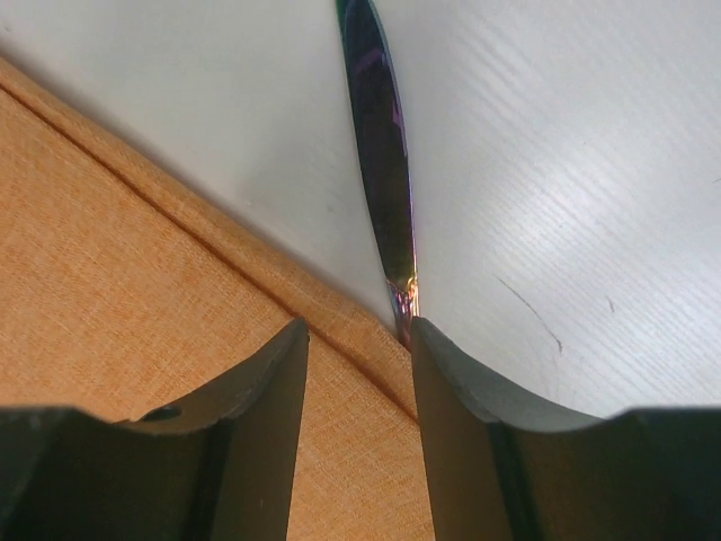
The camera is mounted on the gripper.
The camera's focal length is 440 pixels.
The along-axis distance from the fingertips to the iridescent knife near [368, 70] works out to four inches.
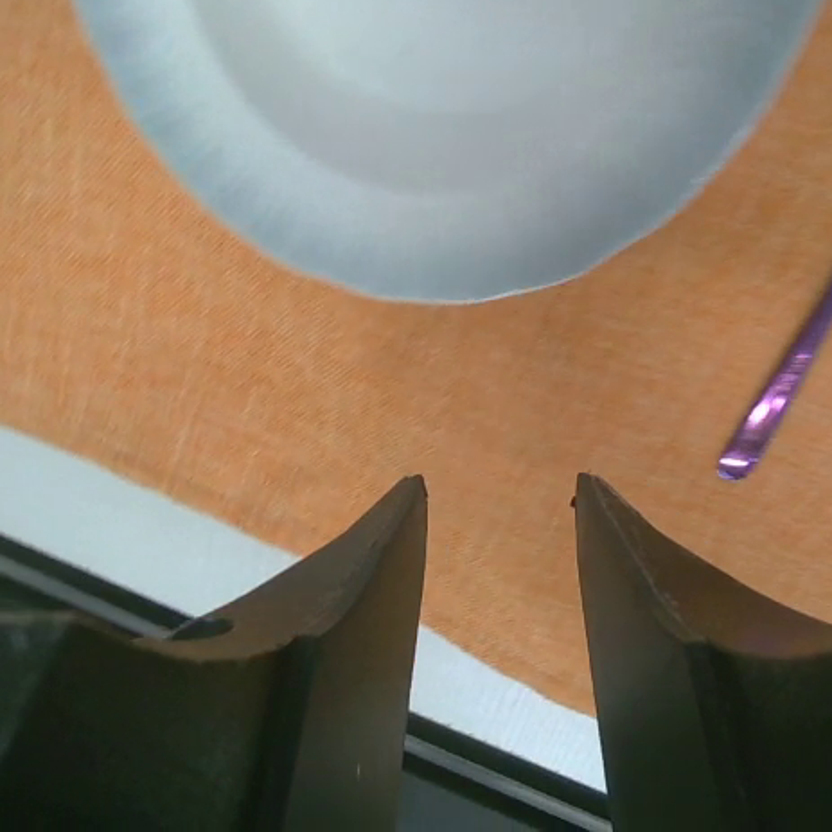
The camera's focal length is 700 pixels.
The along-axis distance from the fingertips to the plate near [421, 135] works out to five inches.
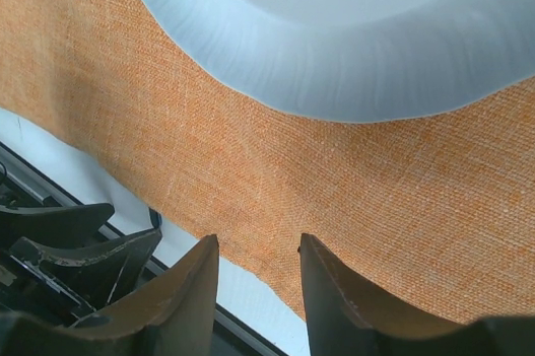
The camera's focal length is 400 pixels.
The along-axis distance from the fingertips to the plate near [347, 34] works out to two inches.
